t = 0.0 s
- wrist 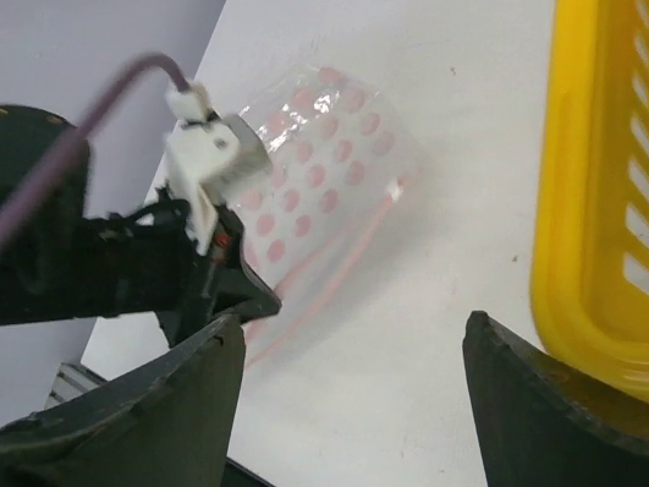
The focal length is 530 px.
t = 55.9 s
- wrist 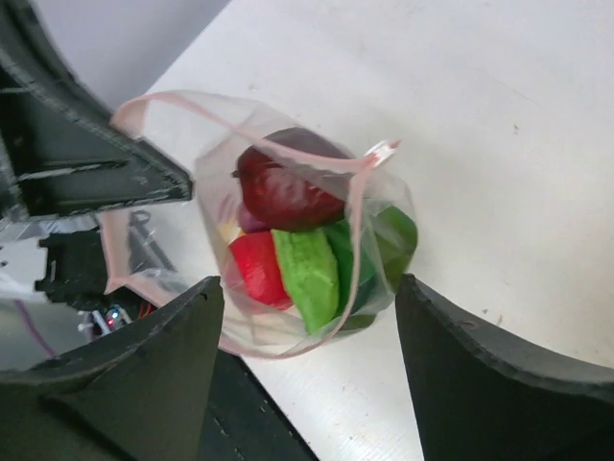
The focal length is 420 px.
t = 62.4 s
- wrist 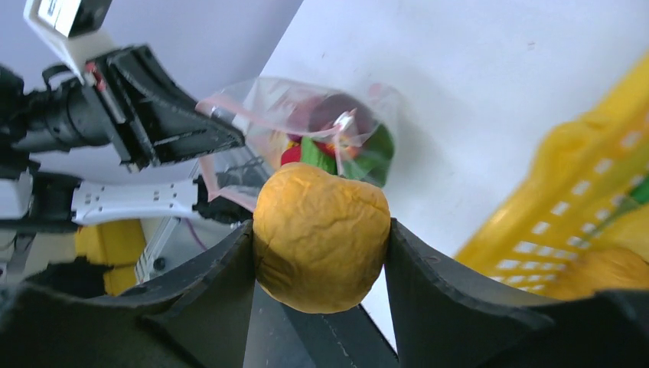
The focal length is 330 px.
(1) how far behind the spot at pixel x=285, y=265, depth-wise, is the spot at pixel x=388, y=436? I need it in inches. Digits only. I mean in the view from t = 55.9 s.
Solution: 4.6
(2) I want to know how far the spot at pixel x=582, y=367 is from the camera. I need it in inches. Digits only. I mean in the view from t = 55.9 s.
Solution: 2.7
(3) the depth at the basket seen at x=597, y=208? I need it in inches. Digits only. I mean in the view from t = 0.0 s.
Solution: 5.0
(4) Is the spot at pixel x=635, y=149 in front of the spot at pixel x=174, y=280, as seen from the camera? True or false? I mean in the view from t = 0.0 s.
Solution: True.
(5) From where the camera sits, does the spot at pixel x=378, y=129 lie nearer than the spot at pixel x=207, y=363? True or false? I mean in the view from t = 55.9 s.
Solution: False.
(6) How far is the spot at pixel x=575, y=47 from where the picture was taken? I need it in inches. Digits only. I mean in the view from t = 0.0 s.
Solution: 5.4
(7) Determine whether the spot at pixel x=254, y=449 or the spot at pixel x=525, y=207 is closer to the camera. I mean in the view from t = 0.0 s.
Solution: spot at pixel x=525, y=207
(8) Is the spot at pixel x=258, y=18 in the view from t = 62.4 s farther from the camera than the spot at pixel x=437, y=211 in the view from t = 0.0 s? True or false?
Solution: True.
